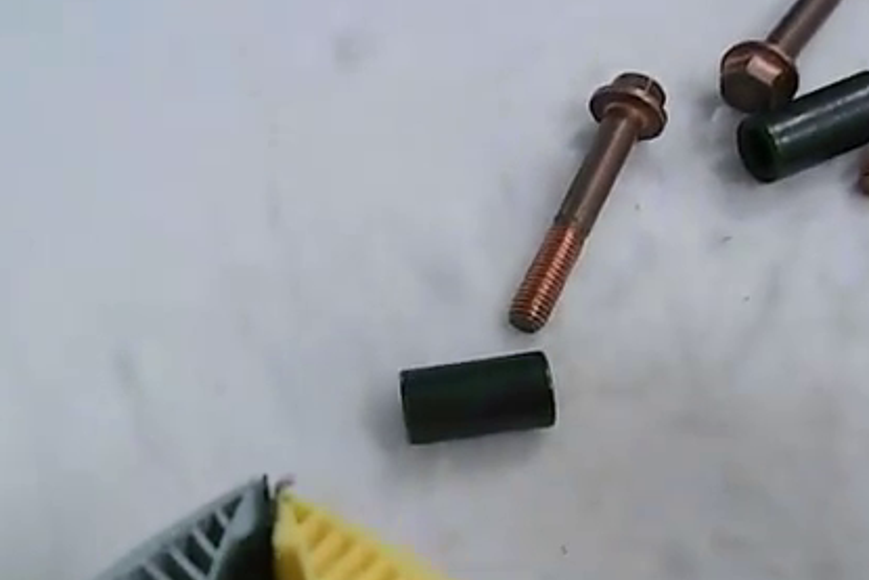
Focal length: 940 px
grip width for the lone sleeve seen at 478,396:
0.017 metres
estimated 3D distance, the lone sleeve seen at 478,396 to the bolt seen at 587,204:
0.059 metres
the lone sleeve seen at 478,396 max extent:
0.034 metres
